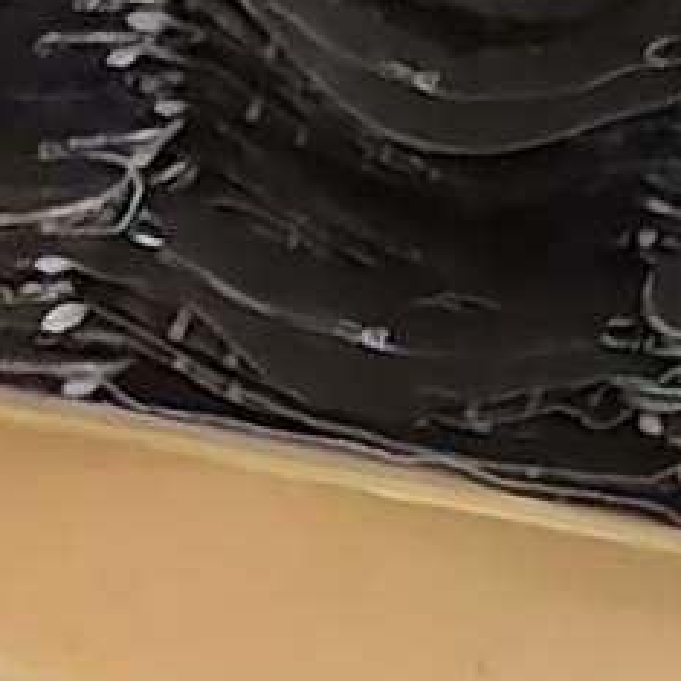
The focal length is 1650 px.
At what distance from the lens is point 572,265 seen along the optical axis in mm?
806

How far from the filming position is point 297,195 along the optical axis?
2.777 ft

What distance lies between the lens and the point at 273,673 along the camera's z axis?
0.666 meters

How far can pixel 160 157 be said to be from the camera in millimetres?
830

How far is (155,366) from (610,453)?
20.5 cm

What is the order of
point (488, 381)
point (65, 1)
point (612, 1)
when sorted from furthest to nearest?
point (612, 1), point (65, 1), point (488, 381)

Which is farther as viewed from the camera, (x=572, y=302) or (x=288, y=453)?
(x=572, y=302)

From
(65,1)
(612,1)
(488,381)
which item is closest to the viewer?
(488,381)

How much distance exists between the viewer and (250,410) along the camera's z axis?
2.399ft

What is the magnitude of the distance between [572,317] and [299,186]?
0.502 feet

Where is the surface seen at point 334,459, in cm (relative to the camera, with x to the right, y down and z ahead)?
(-0.3, 5.3, 72.9)

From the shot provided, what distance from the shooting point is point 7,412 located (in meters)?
0.747

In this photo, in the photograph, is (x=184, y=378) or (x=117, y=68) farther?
(x=117, y=68)

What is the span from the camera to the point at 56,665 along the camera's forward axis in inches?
24.01

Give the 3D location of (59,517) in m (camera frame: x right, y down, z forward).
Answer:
(-0.121, 0.076, 0.707)

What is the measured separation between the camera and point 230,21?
0.808 m

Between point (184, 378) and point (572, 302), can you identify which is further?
point (572, 302)

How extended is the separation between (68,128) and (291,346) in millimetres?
188

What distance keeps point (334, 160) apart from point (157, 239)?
110 mm

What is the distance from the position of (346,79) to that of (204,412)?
0.702ft

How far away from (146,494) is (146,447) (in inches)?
1.07

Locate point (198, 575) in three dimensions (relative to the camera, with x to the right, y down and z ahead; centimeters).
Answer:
(-5.9, 9.8, 68.2)

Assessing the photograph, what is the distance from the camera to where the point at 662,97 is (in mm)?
781
